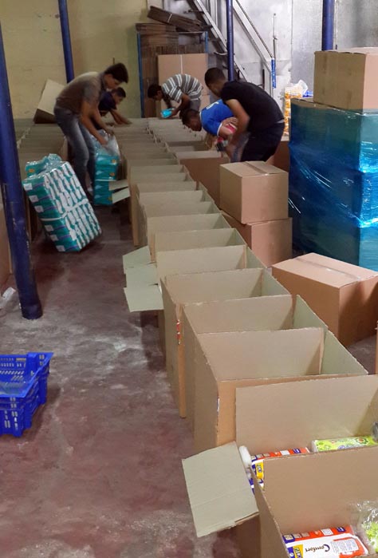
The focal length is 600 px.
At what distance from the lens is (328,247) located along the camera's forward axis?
4227 millimetres

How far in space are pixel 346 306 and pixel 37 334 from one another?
174 cm

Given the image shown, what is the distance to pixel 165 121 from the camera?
7.61 meters

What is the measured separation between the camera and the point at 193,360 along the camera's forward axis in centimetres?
222

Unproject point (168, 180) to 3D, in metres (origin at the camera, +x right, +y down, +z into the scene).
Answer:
(-0.15, -0.72, 4.41)

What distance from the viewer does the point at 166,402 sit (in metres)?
2.77

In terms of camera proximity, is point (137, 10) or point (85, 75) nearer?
point (85, 75)

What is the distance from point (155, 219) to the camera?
11.0 ft

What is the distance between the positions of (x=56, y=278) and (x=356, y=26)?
25.1ft

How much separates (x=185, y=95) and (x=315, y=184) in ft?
11.6

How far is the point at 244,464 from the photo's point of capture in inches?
71.5

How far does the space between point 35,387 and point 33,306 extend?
1116 millimetres

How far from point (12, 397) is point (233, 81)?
3333mm

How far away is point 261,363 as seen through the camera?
2.20m

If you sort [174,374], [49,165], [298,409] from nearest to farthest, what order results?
1. [298,409]
2. [174,374]
3. [49,165]

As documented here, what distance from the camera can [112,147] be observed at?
5.85 m

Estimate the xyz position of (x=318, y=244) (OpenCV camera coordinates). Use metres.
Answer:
(0.95, -0.25, 4.39)

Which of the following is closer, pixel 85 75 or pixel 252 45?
pixel 85 75

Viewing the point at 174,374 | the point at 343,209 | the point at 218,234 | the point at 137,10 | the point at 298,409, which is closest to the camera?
the point at 298,409

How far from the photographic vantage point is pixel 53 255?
16.0ft

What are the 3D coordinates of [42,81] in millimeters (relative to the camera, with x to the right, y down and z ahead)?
(-2442, -3300, 10039)

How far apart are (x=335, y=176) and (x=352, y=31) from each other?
22.4ft
